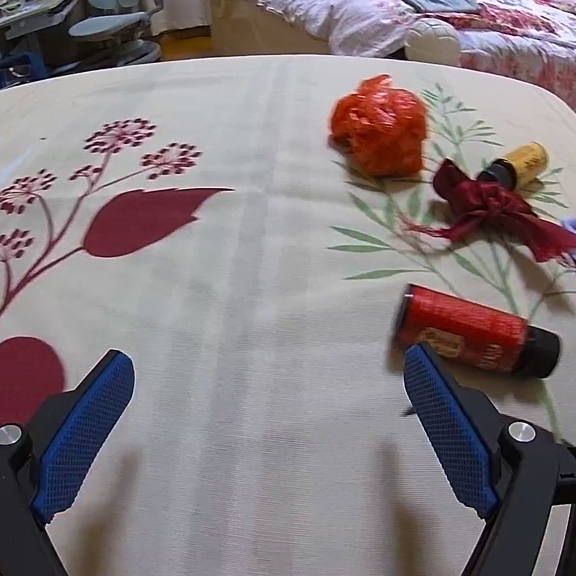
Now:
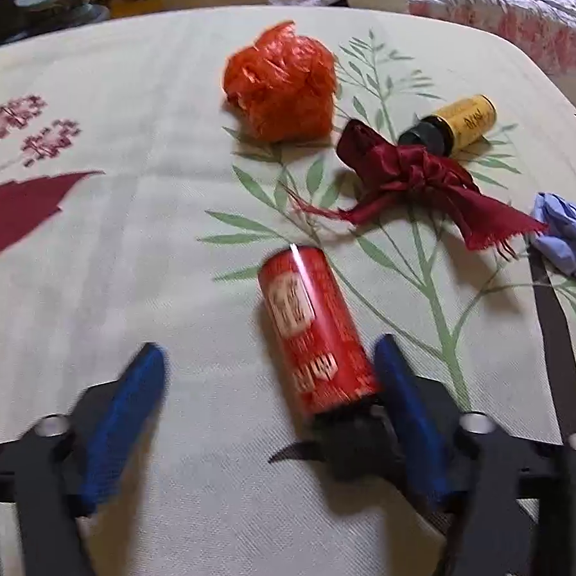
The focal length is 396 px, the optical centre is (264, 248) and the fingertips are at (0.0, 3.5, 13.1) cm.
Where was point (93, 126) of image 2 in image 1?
[212, 150]
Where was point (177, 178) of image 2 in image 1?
[302, 199]
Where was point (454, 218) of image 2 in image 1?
[523, 239]
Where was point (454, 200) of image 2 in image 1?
[524, 224]
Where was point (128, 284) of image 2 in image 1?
[275, 280]
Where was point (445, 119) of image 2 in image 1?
[511, 162]
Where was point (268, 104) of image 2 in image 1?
[378, 143]
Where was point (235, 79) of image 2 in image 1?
[342, 121]
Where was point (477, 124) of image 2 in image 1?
[534, 166]
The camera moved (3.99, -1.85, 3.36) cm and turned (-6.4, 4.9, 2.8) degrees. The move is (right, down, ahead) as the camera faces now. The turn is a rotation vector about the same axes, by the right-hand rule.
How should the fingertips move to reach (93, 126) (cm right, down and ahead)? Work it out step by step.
Same point in image 1: (212, 150)
Lens distortion: too large to triangulate
Depth by eye ≈ 20.4 cm
Right of the camera ≈ -9.8 cm
Down from the camera ≈ -7.0 cm
From the fingertips = (right, down, depth) − fingertips = (-9.8, -7.0, 20.4) − (0.0, 3.5, 13.1) = (-9.8, -10.5, 7.3) cm
Would closing now pinch that exact spot? no
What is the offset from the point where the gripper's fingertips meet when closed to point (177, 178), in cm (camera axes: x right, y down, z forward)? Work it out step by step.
Same point in image 1: (302, 199)
Lens distortion: small
Without the rotation = (302, 199) rotated by (6.4, -4.9, -2.8) degrees = (265, 153)
Shift in x = 265 − 177 = 88 px
Pixels from centre = 265 − 264 = 1 px
Depth = (focal length × move right − pixels from centre × move ahead) / shift = (396 × 3.99 − 1 × 3.36) / 88 = (1580.04 − 3.36) / 88 = 1576.68 / 88 = 17.9 cm
Right of the camera ≈ -4.1 cm
Down from the camera ≈ -3.3 cm
From the fingertips = (right, down, depth) − fingertips = (-4.1, -3.3, 17.9) − (0.0, 3.5, 13.1) = (-4.1, -6.8, 4.8) cm
Would closing now pinch that exact spot? no
